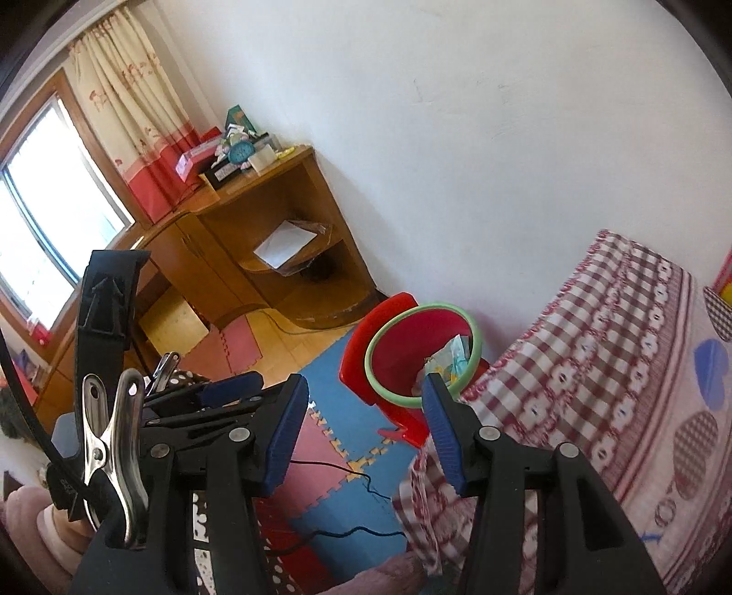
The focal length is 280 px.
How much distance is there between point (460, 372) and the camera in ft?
1.849

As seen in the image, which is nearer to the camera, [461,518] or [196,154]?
[461,518]

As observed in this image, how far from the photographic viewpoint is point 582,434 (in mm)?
153

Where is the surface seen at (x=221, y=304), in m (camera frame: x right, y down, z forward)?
(-0.906, -0.016, 1.593)

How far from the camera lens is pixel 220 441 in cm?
7.1

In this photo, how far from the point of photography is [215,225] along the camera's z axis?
1.069 metres

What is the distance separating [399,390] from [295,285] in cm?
97.3

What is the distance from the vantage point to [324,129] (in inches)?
25.72

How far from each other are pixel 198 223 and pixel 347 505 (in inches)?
51.54

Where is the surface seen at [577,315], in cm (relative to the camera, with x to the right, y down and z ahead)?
(20.2, 0.8, 21.6)

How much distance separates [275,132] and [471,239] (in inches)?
33.92

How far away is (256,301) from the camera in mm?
1555

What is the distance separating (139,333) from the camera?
1.604 metres

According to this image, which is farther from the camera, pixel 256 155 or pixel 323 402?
pixel 323 402

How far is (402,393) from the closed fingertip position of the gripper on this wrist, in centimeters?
63.7

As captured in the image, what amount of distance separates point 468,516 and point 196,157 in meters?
1.390

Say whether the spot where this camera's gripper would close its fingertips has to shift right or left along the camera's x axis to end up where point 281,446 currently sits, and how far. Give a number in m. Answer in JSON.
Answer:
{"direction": "left", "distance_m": 0.029}

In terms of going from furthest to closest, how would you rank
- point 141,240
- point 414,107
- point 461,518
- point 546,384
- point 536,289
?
point 141,240 > point 536,289 > point 414,107 > point 546,384 > point 461,518

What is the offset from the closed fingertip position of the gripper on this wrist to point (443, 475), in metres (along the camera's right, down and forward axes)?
(0.056, 0.090, 0.051)

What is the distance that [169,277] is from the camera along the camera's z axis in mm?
1335

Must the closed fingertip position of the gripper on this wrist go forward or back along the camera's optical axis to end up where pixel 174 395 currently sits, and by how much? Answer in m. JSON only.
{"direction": "forward", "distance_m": 0.027}

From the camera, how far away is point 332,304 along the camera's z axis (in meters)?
1.330

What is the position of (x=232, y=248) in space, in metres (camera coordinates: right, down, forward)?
(-0.619, -0.268, 1.171)

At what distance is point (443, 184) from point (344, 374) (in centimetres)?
45.5

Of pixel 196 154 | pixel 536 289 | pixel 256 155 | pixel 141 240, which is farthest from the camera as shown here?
pixel 141 240

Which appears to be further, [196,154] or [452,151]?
[196,154]

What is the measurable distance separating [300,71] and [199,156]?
0.716 m
